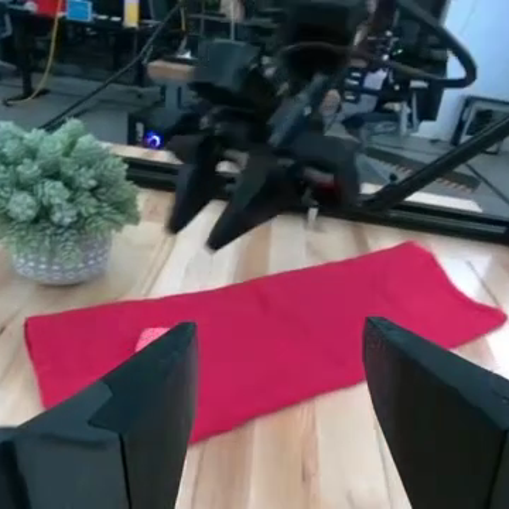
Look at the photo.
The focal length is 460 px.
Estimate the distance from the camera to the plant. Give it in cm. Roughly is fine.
The camera is 36 cm from the plant.
